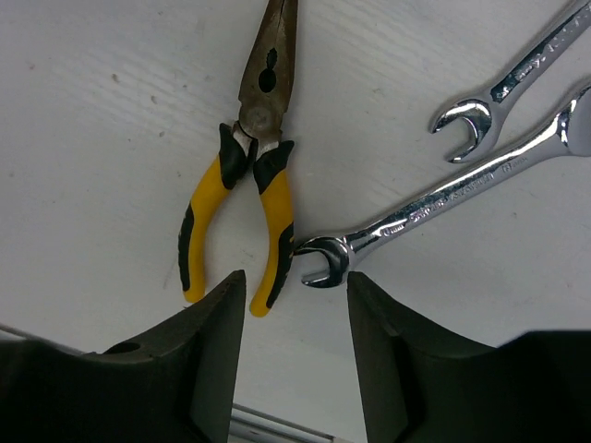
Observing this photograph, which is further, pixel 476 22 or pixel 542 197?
pixel 542 197

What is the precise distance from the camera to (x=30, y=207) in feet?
0.608

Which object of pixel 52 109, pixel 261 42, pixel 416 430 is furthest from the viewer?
pixel 52 109

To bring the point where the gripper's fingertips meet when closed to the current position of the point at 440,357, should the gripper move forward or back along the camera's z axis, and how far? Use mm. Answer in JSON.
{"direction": "back", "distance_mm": 94}

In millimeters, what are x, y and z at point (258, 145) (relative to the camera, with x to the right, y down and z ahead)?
(-18, -34, 158)

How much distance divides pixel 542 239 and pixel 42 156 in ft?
0.831

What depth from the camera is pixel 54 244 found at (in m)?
0.195

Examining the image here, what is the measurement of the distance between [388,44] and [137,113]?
0.372 feet

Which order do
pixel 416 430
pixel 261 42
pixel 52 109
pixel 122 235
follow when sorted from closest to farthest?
pixel 416 430, pixel 261 42, pixel 52 109, pixel 122 235

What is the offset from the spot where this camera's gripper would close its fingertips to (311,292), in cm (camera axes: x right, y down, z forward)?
(0.8, 1.5, 5.6)

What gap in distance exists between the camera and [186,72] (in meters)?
0.155

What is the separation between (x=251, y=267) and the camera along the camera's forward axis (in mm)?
198

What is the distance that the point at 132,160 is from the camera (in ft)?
0.567

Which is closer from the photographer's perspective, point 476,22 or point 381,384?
point 381,384

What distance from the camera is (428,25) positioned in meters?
0.145

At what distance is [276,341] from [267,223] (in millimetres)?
86

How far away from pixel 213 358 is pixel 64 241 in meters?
0.148

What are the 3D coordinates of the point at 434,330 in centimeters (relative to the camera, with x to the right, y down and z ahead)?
(3.1, 2.5, 8.4)

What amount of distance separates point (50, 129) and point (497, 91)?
201 millimetres

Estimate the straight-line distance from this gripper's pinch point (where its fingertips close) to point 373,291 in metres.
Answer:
0.043

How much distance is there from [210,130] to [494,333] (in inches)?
7.76

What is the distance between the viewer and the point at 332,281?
0.195 meters

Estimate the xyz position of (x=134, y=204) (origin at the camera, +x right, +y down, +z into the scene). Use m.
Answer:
(-0.084, -0.010, 0.183)

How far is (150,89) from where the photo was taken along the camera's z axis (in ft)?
0.519

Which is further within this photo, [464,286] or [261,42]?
[464,286]

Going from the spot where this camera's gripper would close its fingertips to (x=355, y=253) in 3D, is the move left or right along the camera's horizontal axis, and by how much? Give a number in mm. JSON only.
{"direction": "right", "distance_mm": 31}

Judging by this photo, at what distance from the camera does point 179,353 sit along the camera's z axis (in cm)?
7.0
